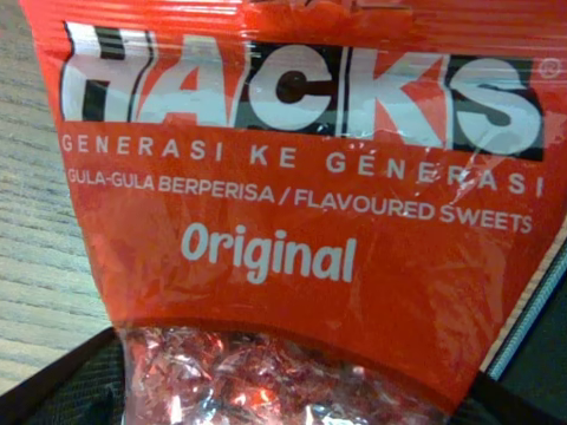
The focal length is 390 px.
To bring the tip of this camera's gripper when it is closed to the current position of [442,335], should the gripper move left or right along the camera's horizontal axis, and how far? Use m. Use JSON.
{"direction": "right", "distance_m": 0.032}

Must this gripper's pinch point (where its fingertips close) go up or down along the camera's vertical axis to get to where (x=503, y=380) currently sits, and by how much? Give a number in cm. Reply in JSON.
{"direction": "down", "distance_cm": 2.1}

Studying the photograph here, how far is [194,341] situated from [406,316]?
0.036m

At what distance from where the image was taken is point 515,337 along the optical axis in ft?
0.405

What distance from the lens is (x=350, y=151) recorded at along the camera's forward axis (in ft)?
0.216

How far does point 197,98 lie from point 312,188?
2.7 cm

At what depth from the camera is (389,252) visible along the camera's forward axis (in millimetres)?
64

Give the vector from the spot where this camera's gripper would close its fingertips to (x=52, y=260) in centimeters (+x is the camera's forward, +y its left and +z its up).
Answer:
(0.5, 5.6, 2.1)

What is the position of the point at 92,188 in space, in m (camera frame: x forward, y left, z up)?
(0.069, 0.036, 0.005)

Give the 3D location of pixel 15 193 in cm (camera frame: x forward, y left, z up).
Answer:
(9.2, 6.8, 0.5)

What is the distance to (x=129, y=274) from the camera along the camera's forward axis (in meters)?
0.068

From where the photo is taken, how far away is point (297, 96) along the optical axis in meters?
0.069

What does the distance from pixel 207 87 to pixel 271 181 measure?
22mm

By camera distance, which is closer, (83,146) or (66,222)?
(83,146)

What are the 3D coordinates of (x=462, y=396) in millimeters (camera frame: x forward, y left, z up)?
(67, -31, -32)

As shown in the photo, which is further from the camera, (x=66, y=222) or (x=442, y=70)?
(x=66, y=222)

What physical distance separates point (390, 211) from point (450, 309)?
19 millimetres

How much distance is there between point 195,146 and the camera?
0.221ft

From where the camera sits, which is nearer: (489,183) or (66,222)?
(489,183)

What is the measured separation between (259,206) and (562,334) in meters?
0.109

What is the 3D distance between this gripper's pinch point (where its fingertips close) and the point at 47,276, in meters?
0.061

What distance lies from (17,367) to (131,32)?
0.107 m

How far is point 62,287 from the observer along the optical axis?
0.104 meters

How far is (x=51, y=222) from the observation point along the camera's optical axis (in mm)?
96

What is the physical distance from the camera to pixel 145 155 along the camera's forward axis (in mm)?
68
